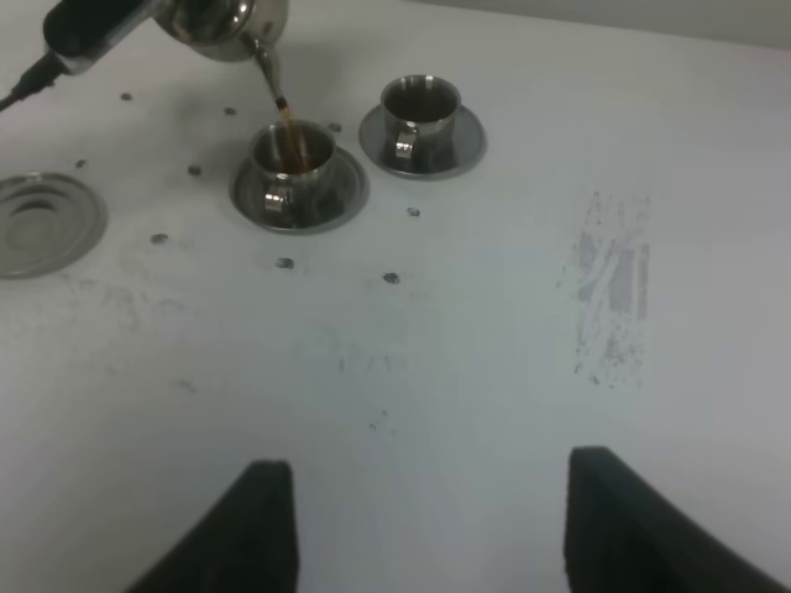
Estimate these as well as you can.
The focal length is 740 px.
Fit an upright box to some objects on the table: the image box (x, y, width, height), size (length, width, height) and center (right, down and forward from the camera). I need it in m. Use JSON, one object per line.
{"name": "metal saucer", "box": [230, 147, 138, 88], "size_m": [0.094, 0.064, 0.016], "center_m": [-0.064, -0.068, 0.513]}

